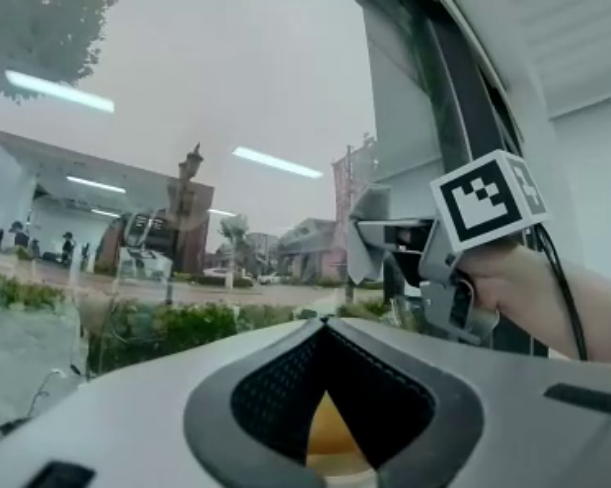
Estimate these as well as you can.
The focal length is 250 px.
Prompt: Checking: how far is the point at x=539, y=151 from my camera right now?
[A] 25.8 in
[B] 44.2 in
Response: B

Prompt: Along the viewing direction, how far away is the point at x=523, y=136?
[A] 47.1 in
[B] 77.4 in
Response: A

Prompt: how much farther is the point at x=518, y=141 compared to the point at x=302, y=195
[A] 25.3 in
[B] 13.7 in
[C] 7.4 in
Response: A

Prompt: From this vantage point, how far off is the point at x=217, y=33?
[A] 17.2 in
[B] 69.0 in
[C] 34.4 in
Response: A

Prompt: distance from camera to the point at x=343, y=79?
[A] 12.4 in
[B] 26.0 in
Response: B

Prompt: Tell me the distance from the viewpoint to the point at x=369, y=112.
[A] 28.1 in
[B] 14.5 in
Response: A

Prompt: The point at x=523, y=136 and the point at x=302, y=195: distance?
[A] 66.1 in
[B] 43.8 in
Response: A

